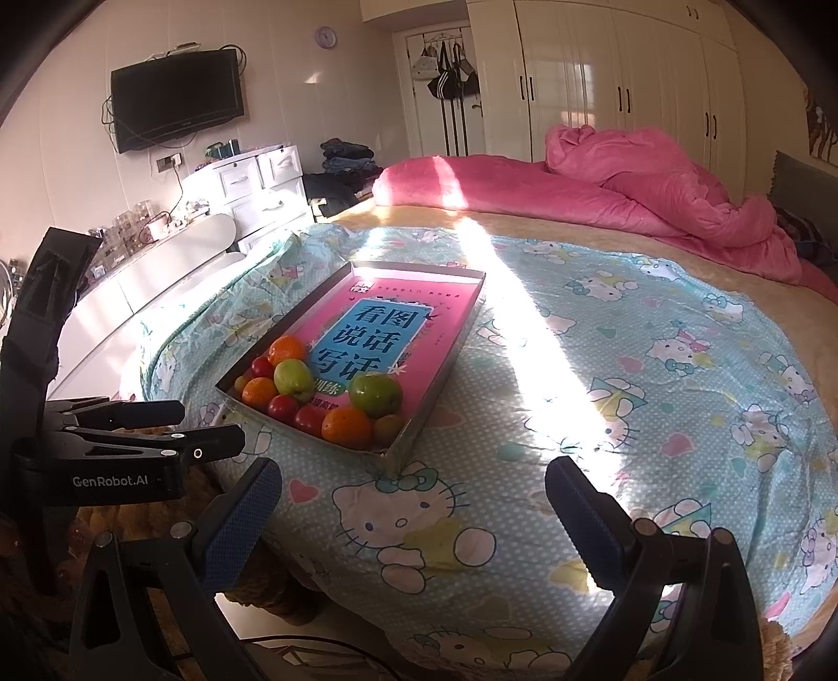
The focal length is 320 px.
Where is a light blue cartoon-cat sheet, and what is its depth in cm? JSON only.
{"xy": [682, 401], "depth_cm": 25.3}
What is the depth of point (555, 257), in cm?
53.2
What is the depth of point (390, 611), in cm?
22.0
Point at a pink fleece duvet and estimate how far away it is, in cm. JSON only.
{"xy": [638, 183], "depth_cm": 59.3}
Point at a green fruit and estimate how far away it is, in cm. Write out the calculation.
Position in the image: (376, 393)
Endpoints: (349, 395), (403, 395)
Span in pixels = 403 - 349 = 54 px
Physical span ≈ 4.7 cm
Depth = focal length × physical span / span in pixels = 320 × 4.7 / 54 = 27.9 cm
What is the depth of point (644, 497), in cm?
19.1
